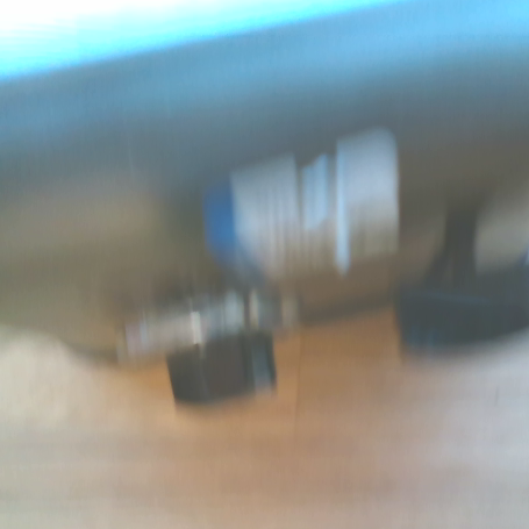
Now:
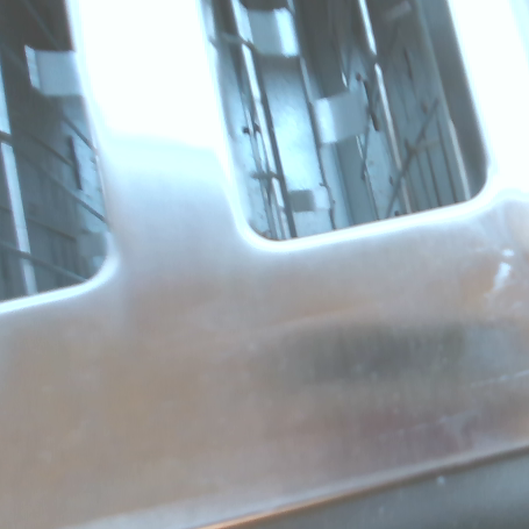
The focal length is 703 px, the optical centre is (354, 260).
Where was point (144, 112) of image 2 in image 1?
out of view
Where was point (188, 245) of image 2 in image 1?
out of view
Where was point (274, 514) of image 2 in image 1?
out of view
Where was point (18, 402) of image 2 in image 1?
out of view
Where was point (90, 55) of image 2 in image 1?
out of view
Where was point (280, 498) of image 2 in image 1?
out of view
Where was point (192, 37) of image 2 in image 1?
out of view
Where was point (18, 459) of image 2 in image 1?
out of view
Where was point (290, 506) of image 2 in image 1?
out of view
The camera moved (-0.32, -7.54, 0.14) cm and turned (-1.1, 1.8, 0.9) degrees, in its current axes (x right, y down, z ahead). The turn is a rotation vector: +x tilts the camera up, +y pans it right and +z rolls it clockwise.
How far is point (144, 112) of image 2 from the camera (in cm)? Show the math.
Match in image 1: out of view, so can't triangulate
Depth ≈ 9.8 cm
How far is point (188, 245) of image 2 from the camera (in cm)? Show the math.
Match in image 1: out of view, so can't triangulate
Depth ≈ 9.6 cm
